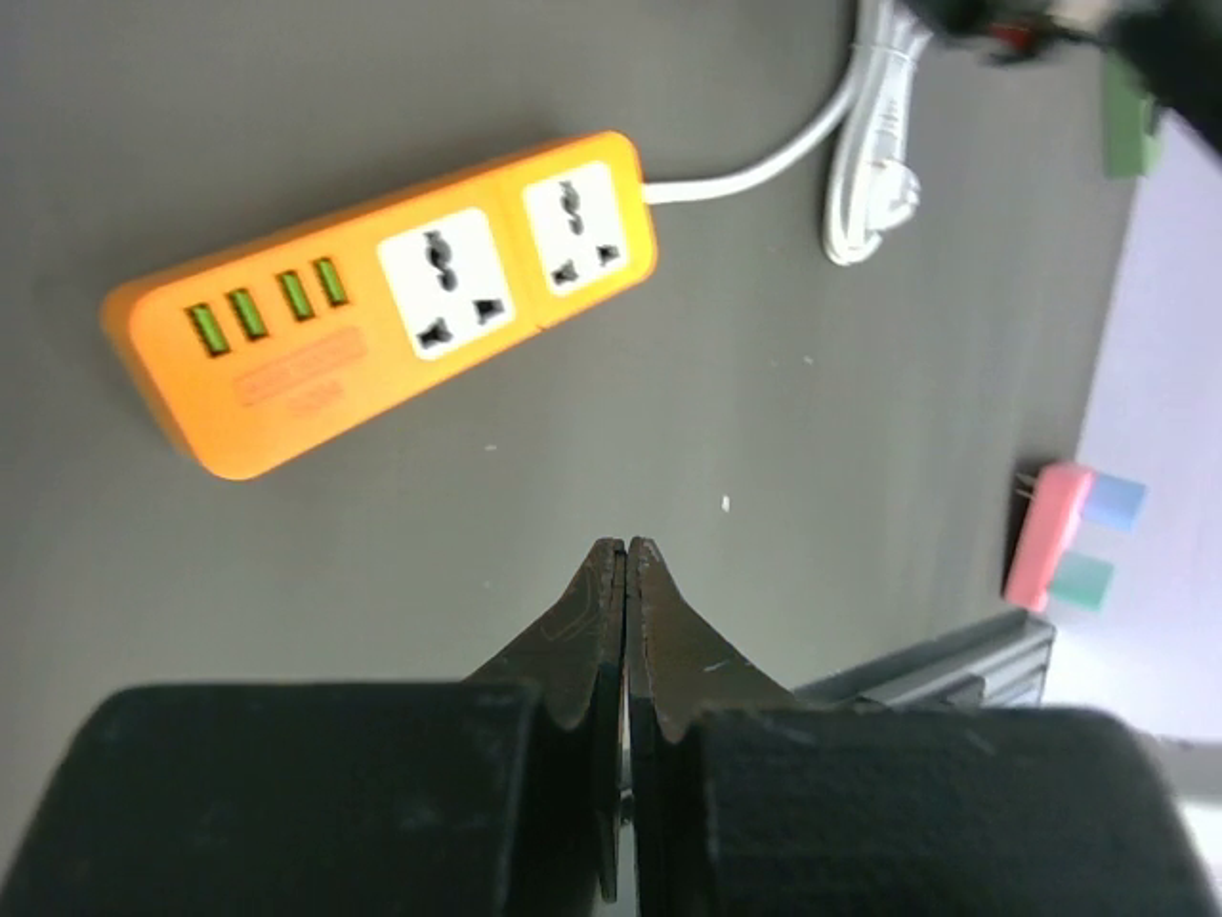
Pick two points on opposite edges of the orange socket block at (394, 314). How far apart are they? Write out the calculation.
Physical size: about 4.9 cm
Opposite edges: (359, 207), (420, 390)
Apparent size = sqrt((420 - 359)^2 + (390 - 207)^2) = 193 px
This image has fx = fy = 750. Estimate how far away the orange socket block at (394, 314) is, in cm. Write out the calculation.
Distance from the camera = focal length * physical size / apparent size = 750 * 4.9 / 193 = 19.0 cm
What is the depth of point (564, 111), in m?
0.257
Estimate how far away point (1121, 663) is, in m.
0.766
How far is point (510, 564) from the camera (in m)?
0.283
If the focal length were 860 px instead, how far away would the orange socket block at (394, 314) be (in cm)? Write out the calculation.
Distance from the camera = focal length * physical size / apparent size = 860 * 4.9 / 193 = 21.8 cm
